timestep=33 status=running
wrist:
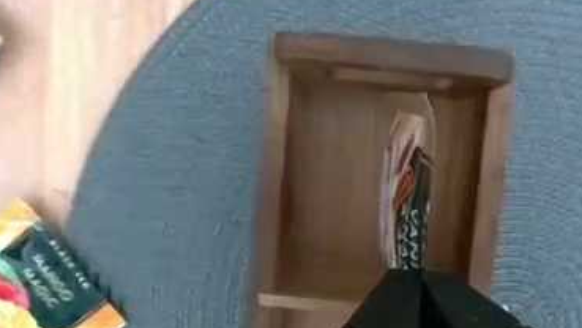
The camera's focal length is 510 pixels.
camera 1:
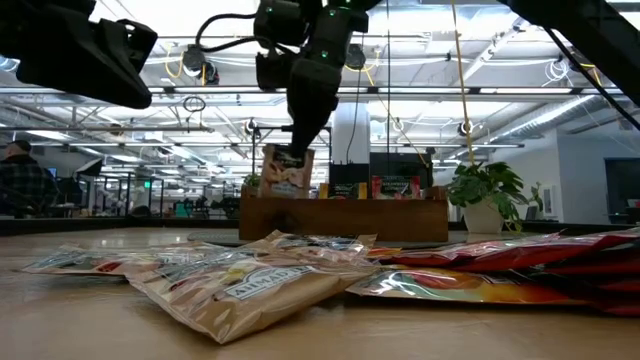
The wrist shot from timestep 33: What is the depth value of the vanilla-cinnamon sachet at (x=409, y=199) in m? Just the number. 0.114
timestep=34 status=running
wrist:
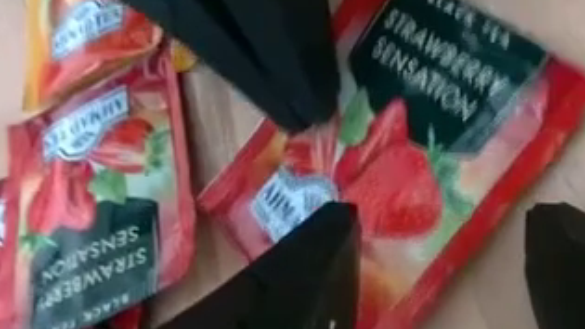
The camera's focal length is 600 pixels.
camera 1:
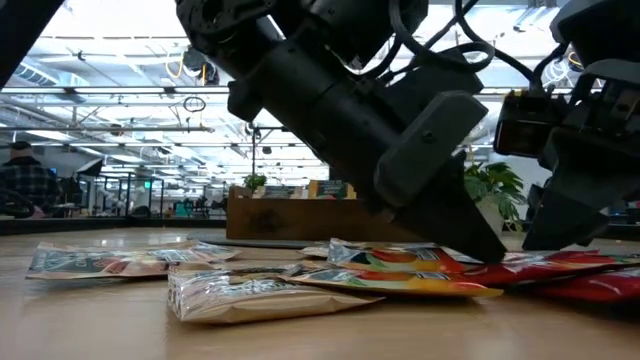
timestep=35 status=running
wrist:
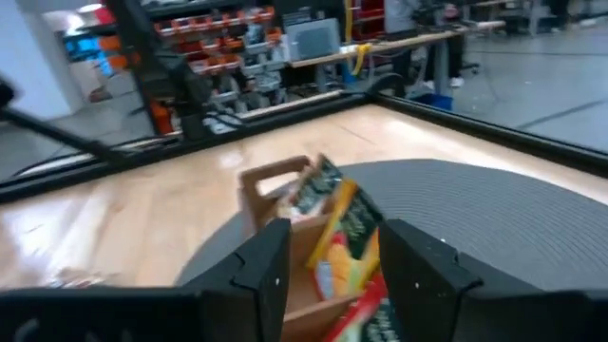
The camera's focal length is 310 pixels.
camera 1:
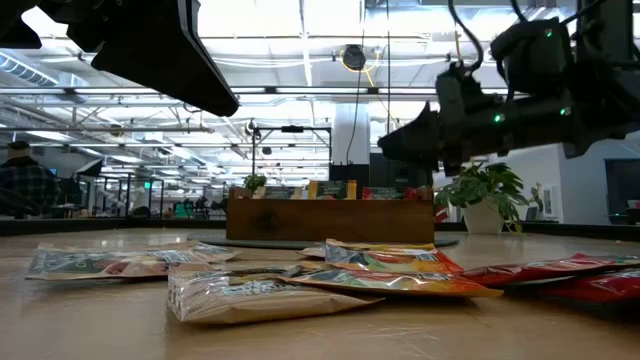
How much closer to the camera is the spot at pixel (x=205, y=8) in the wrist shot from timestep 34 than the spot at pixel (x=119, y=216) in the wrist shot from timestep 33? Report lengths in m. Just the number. 0.090
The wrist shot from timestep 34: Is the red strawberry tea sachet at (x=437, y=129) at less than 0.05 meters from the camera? no
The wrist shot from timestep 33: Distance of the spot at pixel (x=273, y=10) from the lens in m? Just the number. 0.212
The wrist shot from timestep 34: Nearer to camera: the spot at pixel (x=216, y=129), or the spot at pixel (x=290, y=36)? spot at pixel (x=290, y=36)
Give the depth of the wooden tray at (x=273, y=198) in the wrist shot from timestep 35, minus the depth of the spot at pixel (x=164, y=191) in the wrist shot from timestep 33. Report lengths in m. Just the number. 0.073
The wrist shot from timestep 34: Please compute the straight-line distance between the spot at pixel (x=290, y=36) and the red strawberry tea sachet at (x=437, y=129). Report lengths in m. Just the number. 0.039
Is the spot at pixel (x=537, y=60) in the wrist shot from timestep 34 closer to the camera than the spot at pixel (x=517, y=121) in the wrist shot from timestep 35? yes
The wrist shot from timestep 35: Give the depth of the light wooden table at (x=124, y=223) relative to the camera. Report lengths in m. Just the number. 0.373
